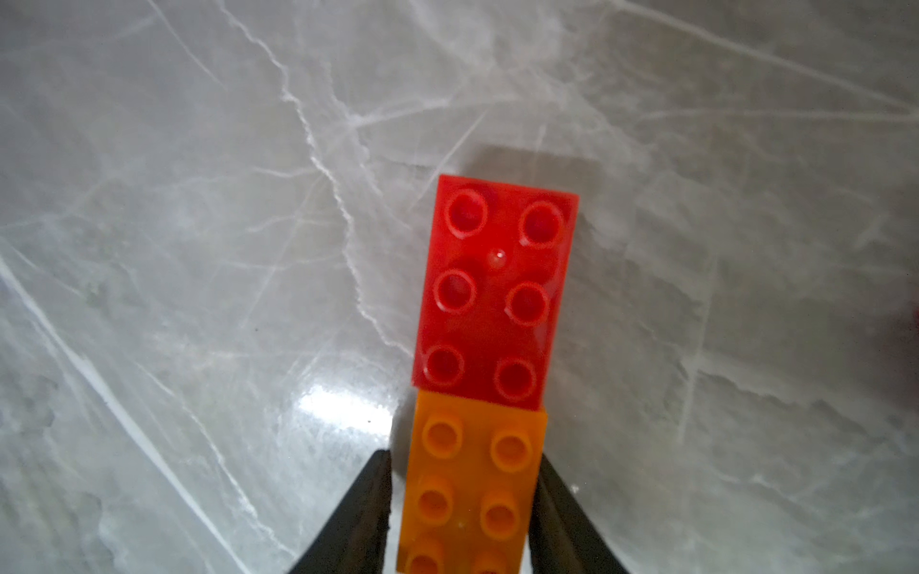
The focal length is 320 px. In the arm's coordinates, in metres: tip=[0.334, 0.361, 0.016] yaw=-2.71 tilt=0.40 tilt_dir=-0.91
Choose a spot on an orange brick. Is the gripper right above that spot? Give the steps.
Orange brick: pixel (473, 497)
Spot straight below the gripper: (458, 469)
Offset right in the picture ≈ 0.005 m
Offset up in the picture ≈ 0.003 m
Picture right, in the arm's axes = (cos(yaw), sin(yaw)) = (cos(-2.71), sin(-2.71)) = (-0.908, -0.418)
Picture up, in the arm's axes = (-sin(yaw), cos(yaw)) = (0.418, -0.908)
Move = offset right × picture right + offset up × picture up = 0.005 × (-0.908, -0.418) + 0.003 × (0.418, -0.908) = (-0.003, -0.005) m
Goal = tip + move = (0.334, 0.361) + (-0.003, -0.005) = (0.331, 0.356) m
Distance to move = √((-0.003)² + (-0.005)²) = 0.006 m
Lined up (within 0.02 m)? 0.006 < 0.02, so yes
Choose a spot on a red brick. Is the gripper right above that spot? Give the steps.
Red brick: pixel (498, 292)
Spot straight below the gripper: (458, 469)
Offset right in the picture ≈ 0.010 m
Offset up in the picture ≈ 0.050 m
Picture right, in the arm's axes = (cos(yaw), sin(yaw)) = (cos(-2.71), sin(-2.71)) = (-0.908, -0.418)
Picture up, in the arm's axes = (-sin(yaw), cos(yaw)) = (0.418, -0.908)
Move = offset right × picture right + offset up × picture up = 0.010 × (-0.908, -0.418) + 0.050 × (0.418, -0.908) = (0.012, -0.050) m
Goal = tip + move = (0.334, 0.361) + (0.012, -0.050) = (0.346, 0.311) m
Distance to move = √(0.012² + (-0.050)²) = 0.051 m
Lined up (within 0.02 m)? 0.051 ≥ 0.02, so no
